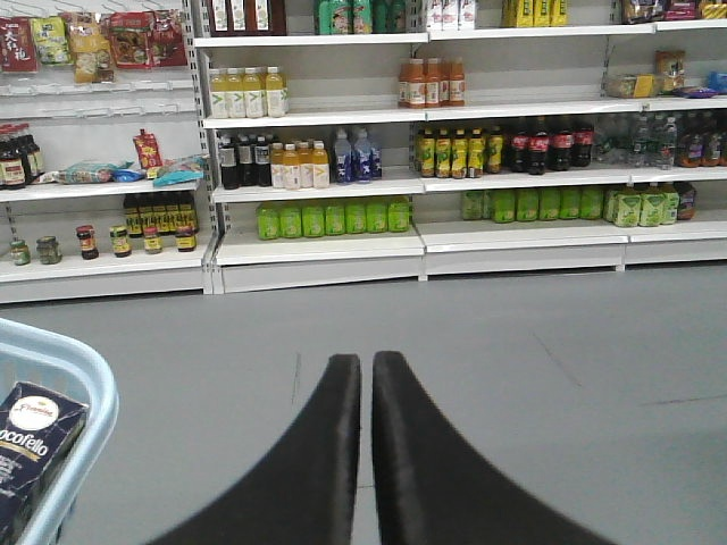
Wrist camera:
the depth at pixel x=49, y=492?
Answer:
Around 0.288 m.
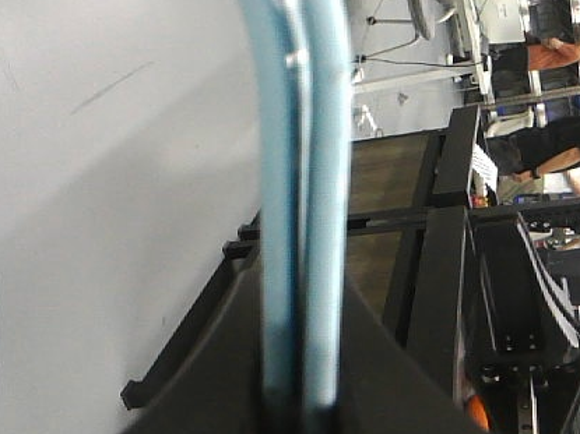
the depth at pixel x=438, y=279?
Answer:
Around 1.625 m.
